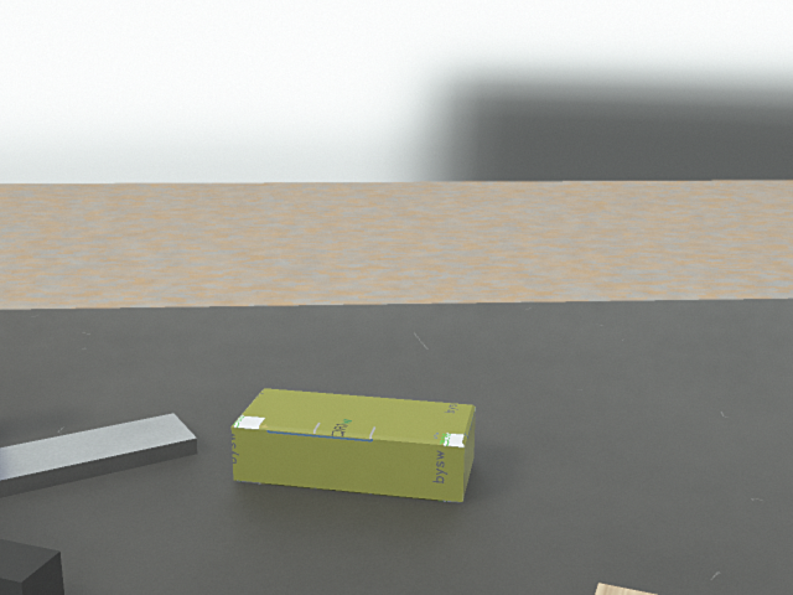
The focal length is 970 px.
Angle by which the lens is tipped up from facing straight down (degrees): 74
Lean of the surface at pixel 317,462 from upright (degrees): 0
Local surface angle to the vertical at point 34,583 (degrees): 1
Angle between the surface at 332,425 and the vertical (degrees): 89
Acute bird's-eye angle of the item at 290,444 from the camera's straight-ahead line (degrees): 80
